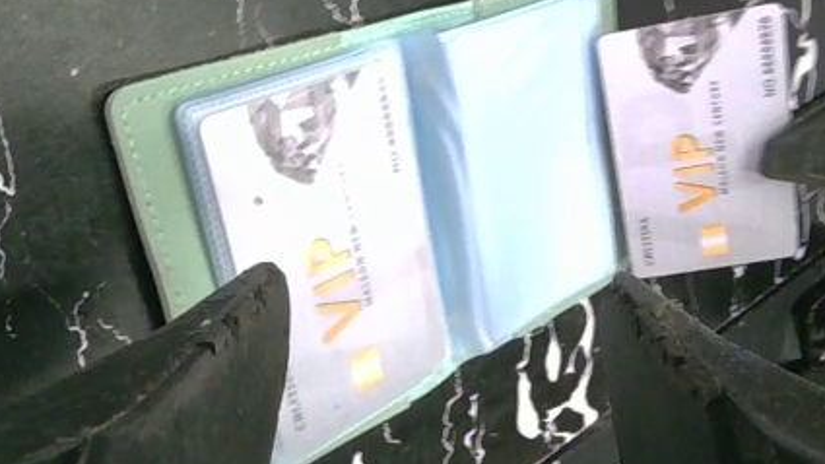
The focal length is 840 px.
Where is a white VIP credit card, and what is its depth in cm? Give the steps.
Pixel: (695, 80)
Opposite edges: (614, 155), (776, 131)
Apparent size = √((776 - 614)² + (155 - 131)²) = 164 px
True size ≈ 4.9 cm
Distance = focal length · true size / apparent size = 840 · 4.9 / 164 = 25.1 cm
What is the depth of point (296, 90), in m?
0.189
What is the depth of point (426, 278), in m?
0.224
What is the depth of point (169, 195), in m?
0.177
